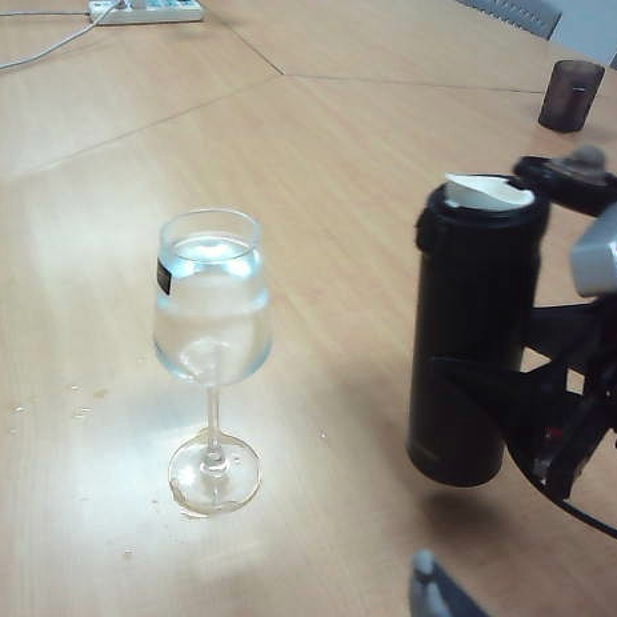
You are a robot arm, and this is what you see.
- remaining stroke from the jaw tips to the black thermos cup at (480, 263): 24 cm
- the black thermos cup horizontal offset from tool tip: Right: 14 cm
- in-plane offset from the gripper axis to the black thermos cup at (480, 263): Right: 14 cm / down: 5 cm
